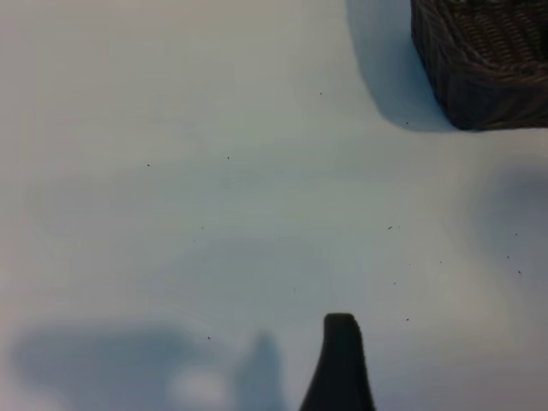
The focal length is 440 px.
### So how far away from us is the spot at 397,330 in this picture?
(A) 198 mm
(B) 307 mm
(B) 307 mm

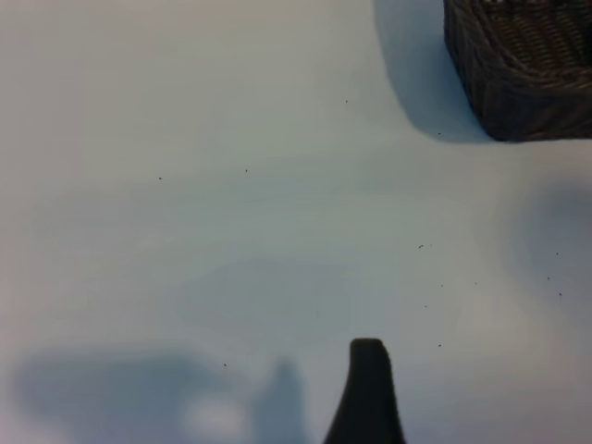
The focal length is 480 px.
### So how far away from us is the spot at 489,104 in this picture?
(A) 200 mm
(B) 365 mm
(B) 365 mm

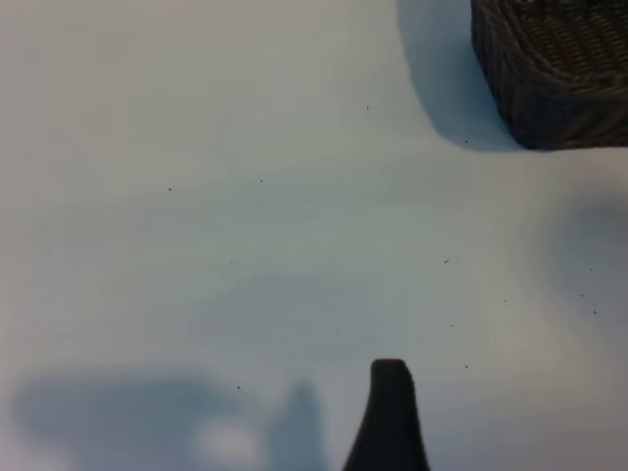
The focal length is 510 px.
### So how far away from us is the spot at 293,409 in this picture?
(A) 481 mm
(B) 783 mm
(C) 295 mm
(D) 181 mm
(C) 295 mm

